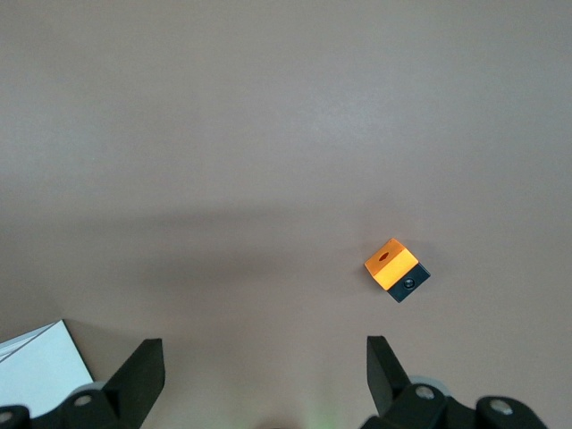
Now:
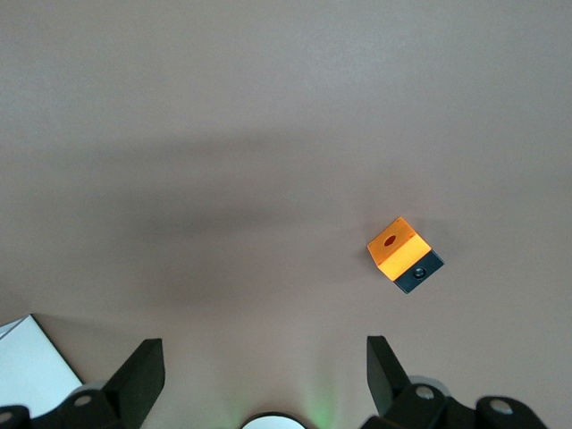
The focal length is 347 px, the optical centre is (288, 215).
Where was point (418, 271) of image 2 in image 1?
[408, 282]
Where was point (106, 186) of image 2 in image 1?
[144, 203]
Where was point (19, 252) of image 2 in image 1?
[60, 259]
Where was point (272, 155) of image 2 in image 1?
[285, 182]
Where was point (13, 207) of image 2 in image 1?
[63, 219]
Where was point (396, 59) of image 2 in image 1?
[386, 109]
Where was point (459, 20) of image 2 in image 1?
[435, 81]
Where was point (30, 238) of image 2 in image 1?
[73, 247]
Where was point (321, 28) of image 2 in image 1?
[327, 84]
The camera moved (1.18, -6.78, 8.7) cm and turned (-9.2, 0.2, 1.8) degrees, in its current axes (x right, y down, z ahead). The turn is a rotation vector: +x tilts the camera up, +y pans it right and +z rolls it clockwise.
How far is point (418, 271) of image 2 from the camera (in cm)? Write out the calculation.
In image 1: (408, 282)
Lens distortion: small
Without the rotation = (408, 282) rotated by (9.2, -0.2, -1.8) degrees = (406, 222)
Disparity in y = 222 − 271 = -49 px
Pixels from centre = 222 − 215 = 7 px
Depth = (focal length × move down − pixels from centre × move ahead) ÷ disparity = (347 × (-6.78) − 7 × 8.7) ÷ (-49) = (-2352.66 − 60.9) ÷ (-49) = -2413.56 ÷ (-49) = 49.3 cm
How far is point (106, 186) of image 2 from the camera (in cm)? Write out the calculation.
In image 1: (144, 203)
Lens distortion: small
Without the rotation = (144, 203) rotated by (9.2, -0.2, -1.8) degrees = (139, 151)
Disparity in y = 151 − 186 = -35 px
Pixels from centre = 151 − 215 = -64 px
Depth = (focal length × move down − pixels from centre × move ahead) ÷ disparity = (347 × (-6.78) − (-64) × 8.7) ÷ (-35) = (-2352.66 − (-556.8)) ÷ (-35) = -1795.86 ÷ (-35) = 51.3 cm
